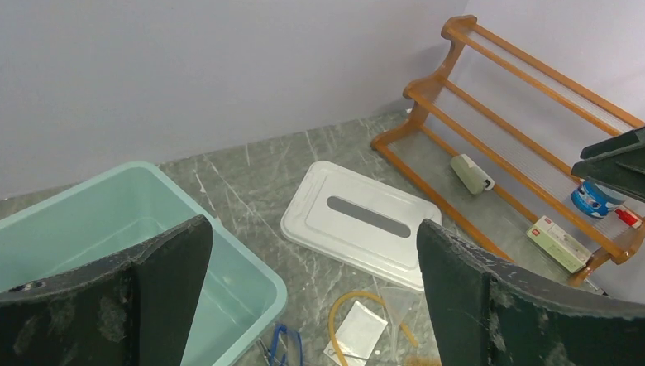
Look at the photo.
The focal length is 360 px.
depth at point 564,156: 0.715 m
range to point 91,158: 0.599 m
more distant: point 398,209 or point 52,72: Point 398,209
point 475,75 → point 564,156 length: 0.260 m
